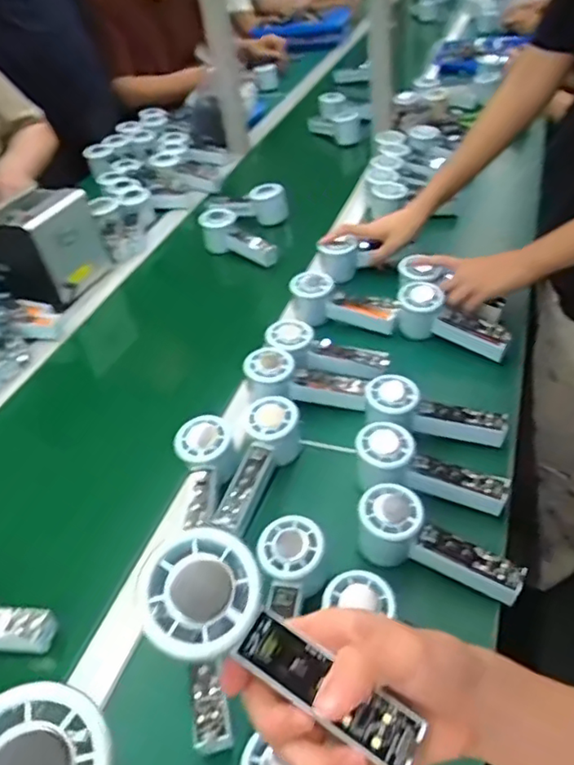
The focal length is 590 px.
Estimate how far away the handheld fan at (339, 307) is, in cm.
81.1
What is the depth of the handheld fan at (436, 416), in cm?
63.9
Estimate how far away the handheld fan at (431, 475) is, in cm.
58.8
